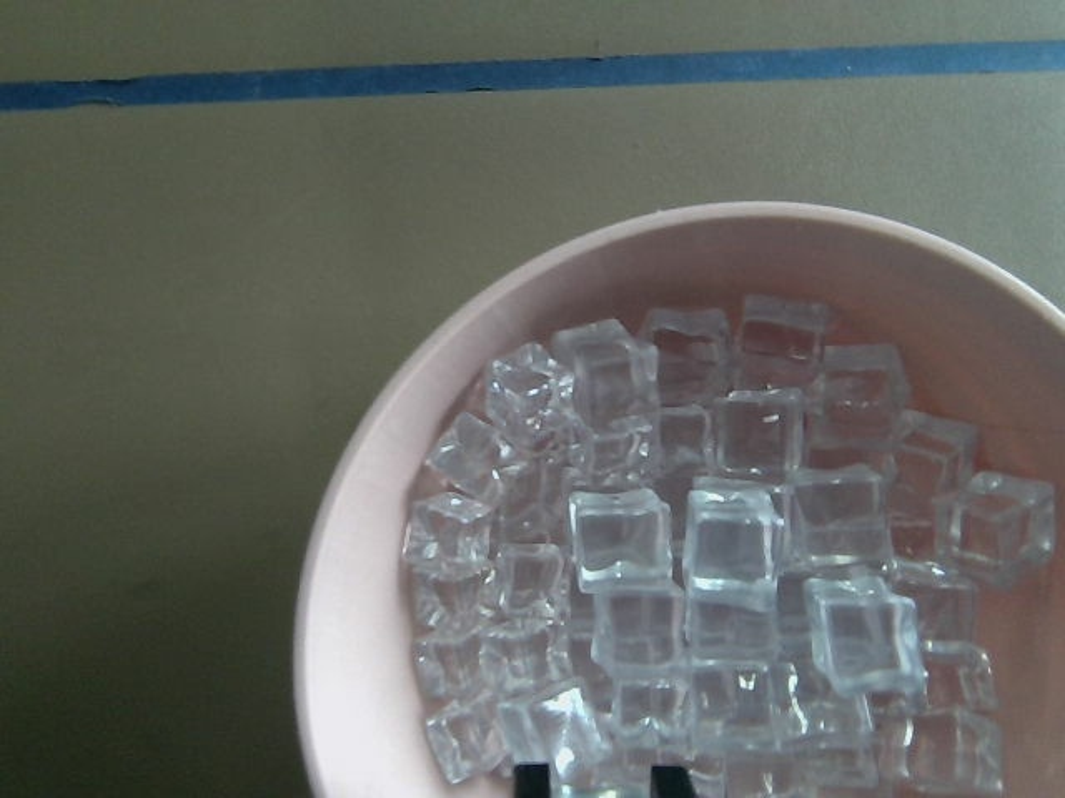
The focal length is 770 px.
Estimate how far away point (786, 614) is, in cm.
20.7
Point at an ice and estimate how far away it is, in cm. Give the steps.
Pixel: (995, 527)
Endpoints: (995, 472), (995, 586)
Size in pixels = 586 - 472 = 114 px
Real size ≈ 3.1 cm
Depth = focal length × real size / size in pixels = 770 × 3.1 / 114 = 20.9 cm
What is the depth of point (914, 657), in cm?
20.0
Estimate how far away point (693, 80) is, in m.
0.26
